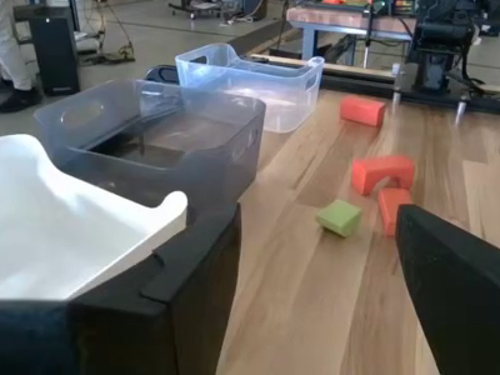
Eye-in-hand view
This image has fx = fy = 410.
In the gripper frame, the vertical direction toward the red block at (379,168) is down.
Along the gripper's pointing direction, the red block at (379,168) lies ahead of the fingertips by 30.3 centimeters.
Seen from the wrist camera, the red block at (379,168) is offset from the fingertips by 8.4 centimeters right.
